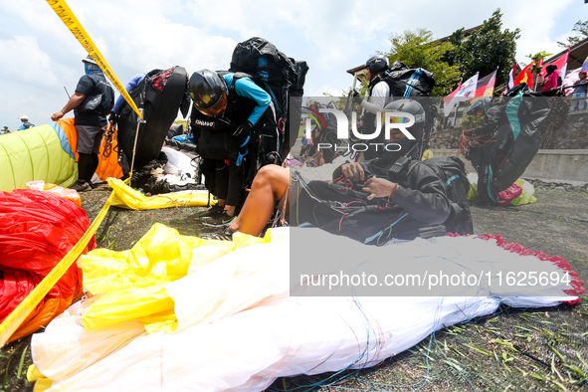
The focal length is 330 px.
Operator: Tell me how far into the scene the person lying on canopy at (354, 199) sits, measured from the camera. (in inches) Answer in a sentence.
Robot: Looking through the camera, the person lying on canopy at (354, 199) is about 72.2 in away.
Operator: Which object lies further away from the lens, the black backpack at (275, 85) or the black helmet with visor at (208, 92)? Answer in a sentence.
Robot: Checking the black backpack at (275, 85) against the black helmet with visor at (208, 92), the farther from the camera turns out to be the black backpack.
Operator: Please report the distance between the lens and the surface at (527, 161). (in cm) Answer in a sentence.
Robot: In camera coordinates, the surface at (527, 161) has a depth of 191.7 cm.
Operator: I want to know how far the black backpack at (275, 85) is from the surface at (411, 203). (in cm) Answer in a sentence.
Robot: A straight line from the black backpack at (275, 85) to the surface at (411, 203) would be 185.6 cm long.
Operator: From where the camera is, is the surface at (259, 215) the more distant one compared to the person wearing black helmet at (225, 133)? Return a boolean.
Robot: false
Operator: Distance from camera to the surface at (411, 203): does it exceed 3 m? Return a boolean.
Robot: false
